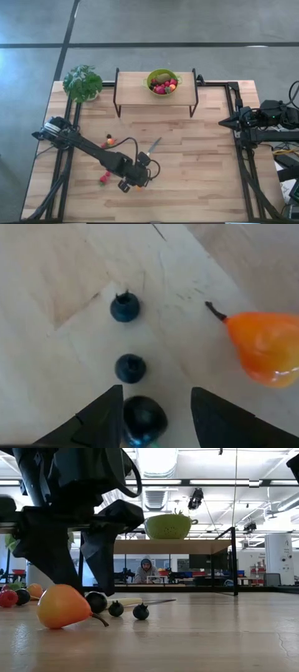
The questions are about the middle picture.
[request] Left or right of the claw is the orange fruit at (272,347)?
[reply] I'm going with right.
